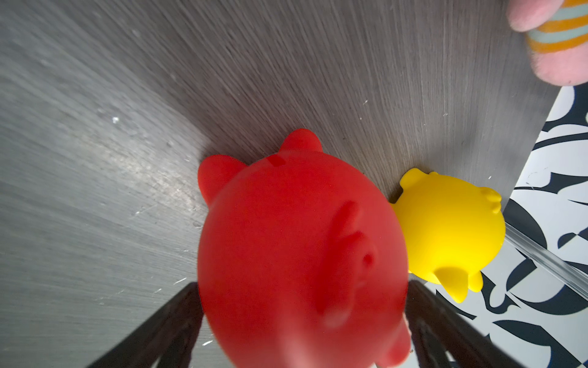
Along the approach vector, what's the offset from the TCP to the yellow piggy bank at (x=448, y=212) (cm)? I'd say 9.9 cm.
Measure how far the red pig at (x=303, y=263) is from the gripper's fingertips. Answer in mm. It's 33 mm.
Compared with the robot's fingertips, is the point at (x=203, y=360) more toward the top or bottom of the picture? The point at (x=203, y=360) is closer to the bottom edge than the robot's fingertips.
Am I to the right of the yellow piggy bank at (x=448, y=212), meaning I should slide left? nope
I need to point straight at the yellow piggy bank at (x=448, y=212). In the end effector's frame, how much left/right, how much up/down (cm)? You'd move 14.2 cm right and 2.9 cm down.
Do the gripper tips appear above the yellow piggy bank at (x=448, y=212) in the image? Nope.
